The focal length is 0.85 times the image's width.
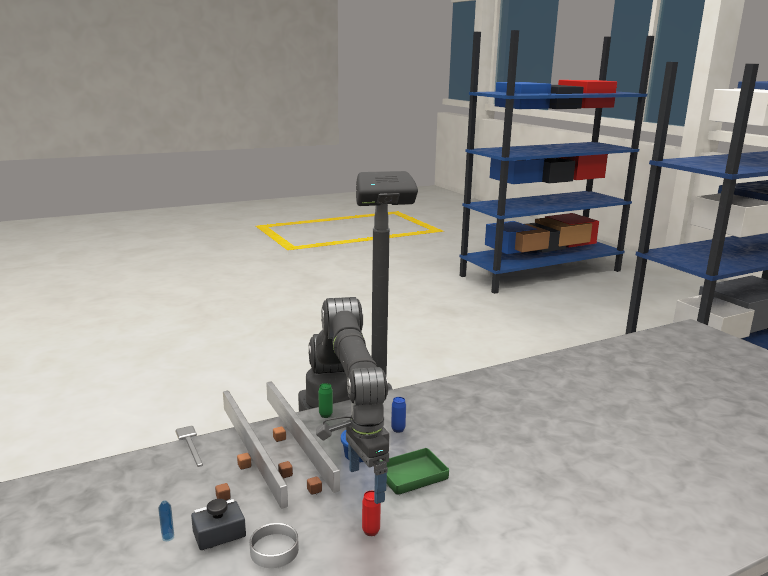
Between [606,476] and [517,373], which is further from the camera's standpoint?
[517,373]

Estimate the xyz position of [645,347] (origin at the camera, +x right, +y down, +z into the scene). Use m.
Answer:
(0.945, 0.215, 2.385)

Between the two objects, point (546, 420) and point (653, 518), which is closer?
point (653, 518)

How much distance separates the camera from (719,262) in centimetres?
368.1

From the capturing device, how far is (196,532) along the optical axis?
54.14 inches

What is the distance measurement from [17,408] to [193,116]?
34.111 ft

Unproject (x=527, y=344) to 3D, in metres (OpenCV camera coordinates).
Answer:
(1.013, 0.399, 4.656)

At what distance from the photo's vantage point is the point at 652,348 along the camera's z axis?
237.8 centimetres

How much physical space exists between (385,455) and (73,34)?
12.756 metres

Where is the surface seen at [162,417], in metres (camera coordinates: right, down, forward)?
(-1.224, 0.716, 3.647)

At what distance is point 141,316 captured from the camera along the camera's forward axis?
5023mm

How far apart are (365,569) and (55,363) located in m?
3.581

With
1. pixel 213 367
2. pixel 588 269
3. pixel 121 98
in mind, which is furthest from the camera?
pixel 121 98

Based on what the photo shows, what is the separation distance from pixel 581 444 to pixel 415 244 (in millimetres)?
5361

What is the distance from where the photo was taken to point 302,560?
135.5 centimetres

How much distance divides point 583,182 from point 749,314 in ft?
11.934

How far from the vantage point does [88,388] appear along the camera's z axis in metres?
3.944

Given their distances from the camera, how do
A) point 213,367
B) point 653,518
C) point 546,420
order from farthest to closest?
point 213,367 > point 546,420 > point 653,518

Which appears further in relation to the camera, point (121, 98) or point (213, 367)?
point (121, 98)

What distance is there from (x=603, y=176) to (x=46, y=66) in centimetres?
1023.3

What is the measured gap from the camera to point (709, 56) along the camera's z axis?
5839 mm

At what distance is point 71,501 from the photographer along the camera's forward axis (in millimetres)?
1519

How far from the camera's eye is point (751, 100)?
133.54 inches
